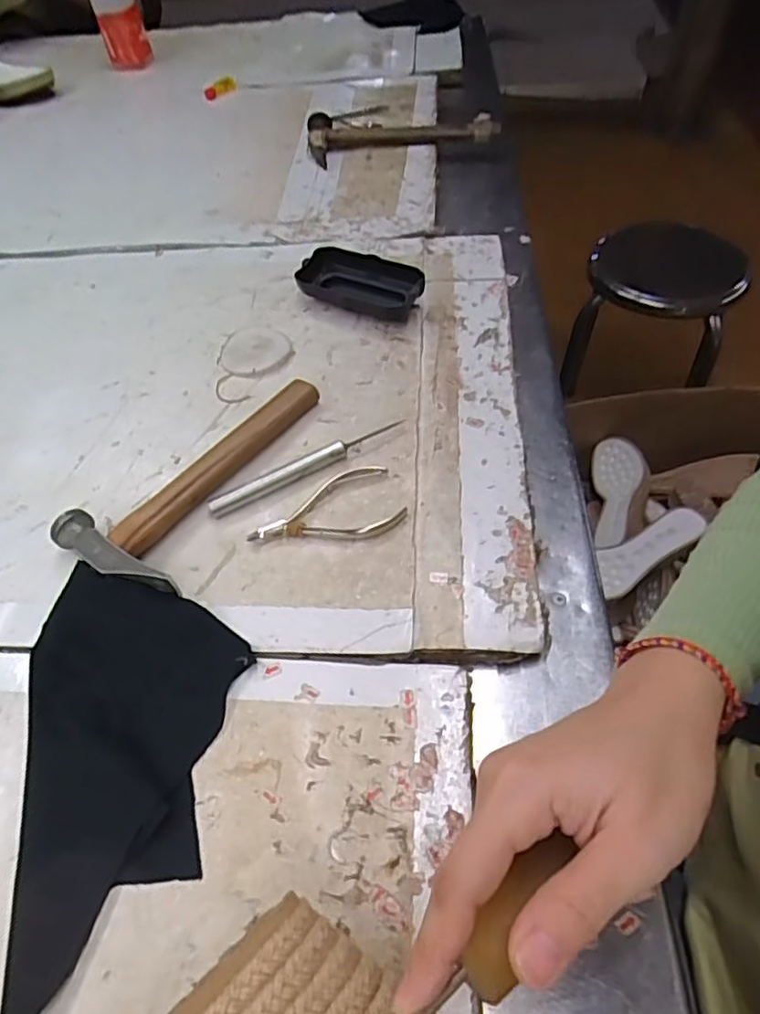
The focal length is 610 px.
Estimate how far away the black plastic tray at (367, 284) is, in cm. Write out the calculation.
Edge pixels: (301, 265), (417, 299)
True size across the view ≈ 10.7 cm
Apparent size = √((417 - 301)² + (299 - 265)²) = 121 px
Depth = focal length × true size / apparent size = 610 × 10.7 / 121 = 53.9 cm
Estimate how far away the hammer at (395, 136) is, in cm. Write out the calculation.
Edge pixels: (306, 133), (499, 133)
True size across the view ≈ 22.8 cm
Apparent size = 499 - 306 = 193 px
Depth = focal length × true size / apparent size = 610 × 22.8 / 193 = 72.1 cm
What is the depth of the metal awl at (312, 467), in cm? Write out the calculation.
Edge pixels: (209, 511), (403, 421)
True size across the view ≈ 14.7 cm
Apparent size = √((403 - 209)² + (511 - 421)²) = 214 px
Depth = focal length × true size / apparent size = 610 × 14.7 / 214 = 41.9 cm
